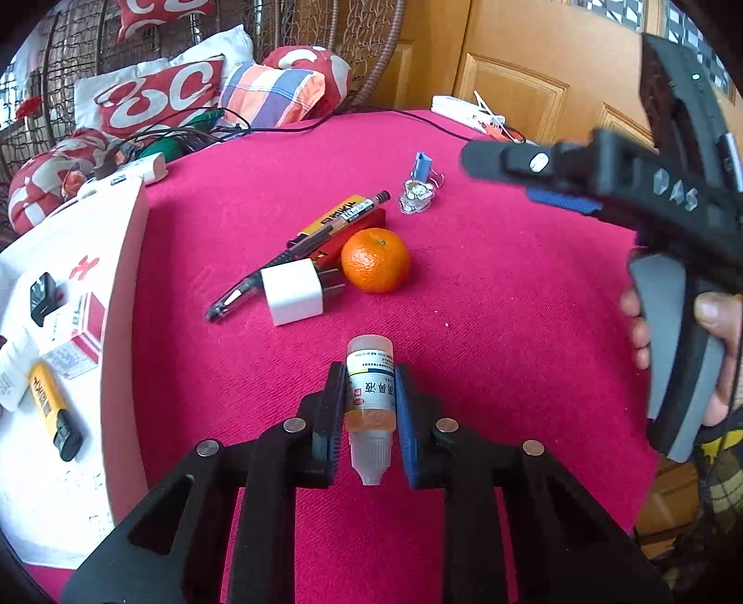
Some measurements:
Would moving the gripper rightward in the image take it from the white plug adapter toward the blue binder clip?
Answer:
Yes
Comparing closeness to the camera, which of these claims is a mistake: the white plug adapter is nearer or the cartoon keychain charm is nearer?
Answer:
The cartoon keychain charm is nearer
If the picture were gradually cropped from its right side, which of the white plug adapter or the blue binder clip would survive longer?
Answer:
The white plug adapter
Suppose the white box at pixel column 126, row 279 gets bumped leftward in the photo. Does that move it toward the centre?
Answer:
No
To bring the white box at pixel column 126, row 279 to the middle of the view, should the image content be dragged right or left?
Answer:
Right
